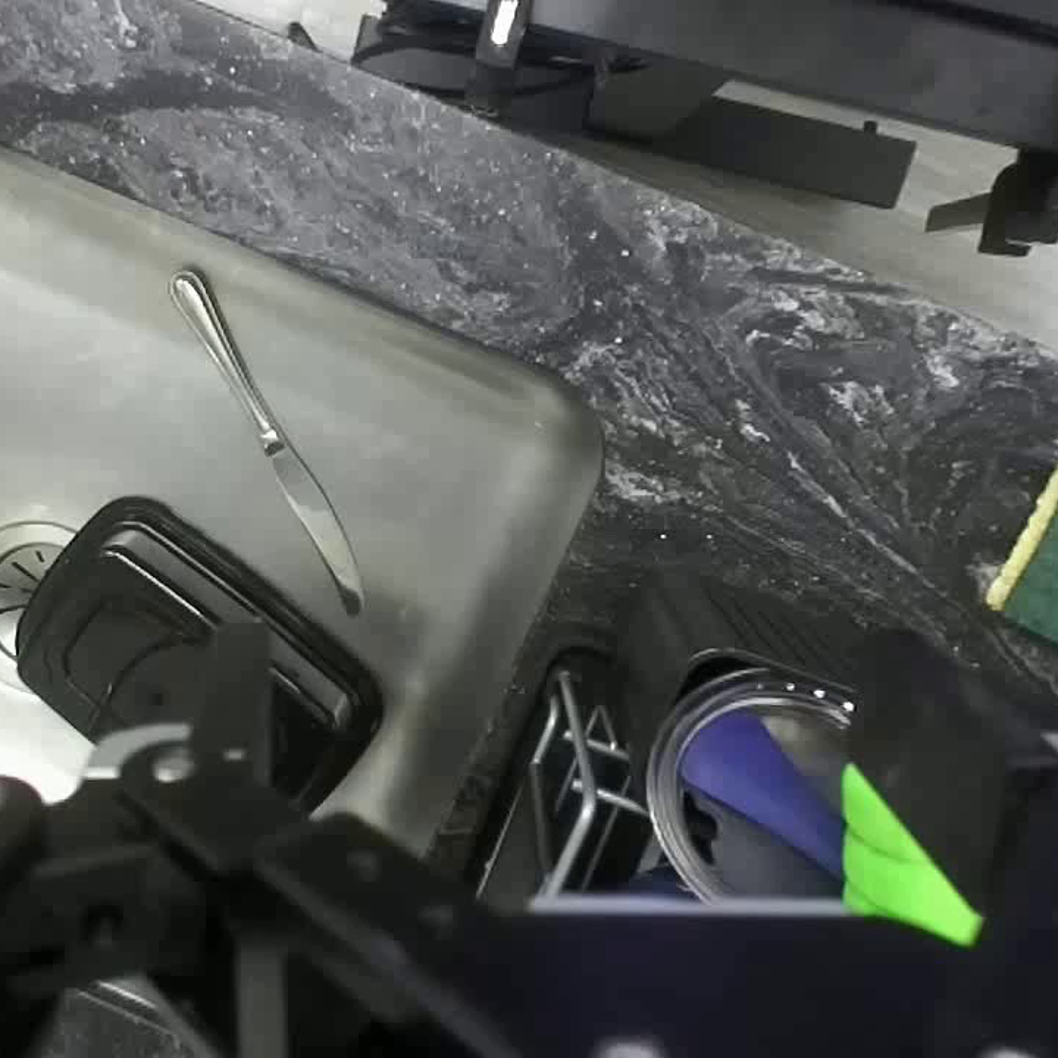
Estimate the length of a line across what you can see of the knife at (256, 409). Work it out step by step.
Actual span ~ 22.3 cm
Edges: (179, 270), (362, 601)
Span in the image = sqrt((362 - 179)**2 + (601 - 270)**2) = 378 px
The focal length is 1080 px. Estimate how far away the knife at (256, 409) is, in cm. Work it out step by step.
Distance from the camera = focal length * actual span / span in the image = 1080 * 22.3 / 378 = 63.7 cm
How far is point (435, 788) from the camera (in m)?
0.64
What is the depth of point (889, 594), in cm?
47.8
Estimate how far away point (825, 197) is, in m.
1.19
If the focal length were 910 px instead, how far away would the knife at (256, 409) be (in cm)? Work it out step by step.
Distance from the camera = focal length * actual span / span in the image = 910 * 22.3 / 378 = 53.7 cm
